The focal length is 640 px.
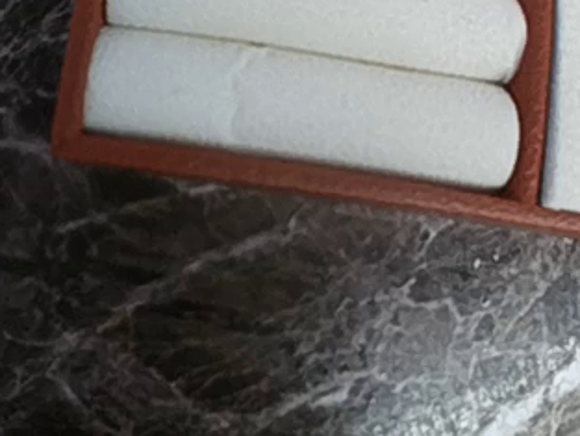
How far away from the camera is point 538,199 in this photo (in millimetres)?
82

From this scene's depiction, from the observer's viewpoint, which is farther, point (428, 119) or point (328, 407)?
point (328, 407)

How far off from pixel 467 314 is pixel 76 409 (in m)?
0.066

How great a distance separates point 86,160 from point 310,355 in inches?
1.95

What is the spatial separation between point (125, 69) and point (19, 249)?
37 millimetres

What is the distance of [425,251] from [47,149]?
0.205 feet

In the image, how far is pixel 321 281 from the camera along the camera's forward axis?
100 mm

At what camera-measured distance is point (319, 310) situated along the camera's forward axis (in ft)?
0.330

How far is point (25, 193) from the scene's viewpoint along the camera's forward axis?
3.60 inches

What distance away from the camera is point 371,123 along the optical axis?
78 millimetres

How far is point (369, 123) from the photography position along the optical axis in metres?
0.078

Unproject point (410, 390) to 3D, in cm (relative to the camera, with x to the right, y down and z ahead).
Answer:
(2.1, 2.9, 10.4)

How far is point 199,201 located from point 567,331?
71 millimetres

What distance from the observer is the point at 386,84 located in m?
0.079

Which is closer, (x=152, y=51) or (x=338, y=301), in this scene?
(x=152, y=51)

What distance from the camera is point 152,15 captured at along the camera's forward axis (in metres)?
0.074

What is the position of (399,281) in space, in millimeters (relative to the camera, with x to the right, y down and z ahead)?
(18, 10, 103)

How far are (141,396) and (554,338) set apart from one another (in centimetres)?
7.3

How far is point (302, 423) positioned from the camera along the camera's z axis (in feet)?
0.331

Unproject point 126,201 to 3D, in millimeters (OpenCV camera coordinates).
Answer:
(-25, -3, 94)

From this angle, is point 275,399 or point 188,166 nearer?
point 188,166
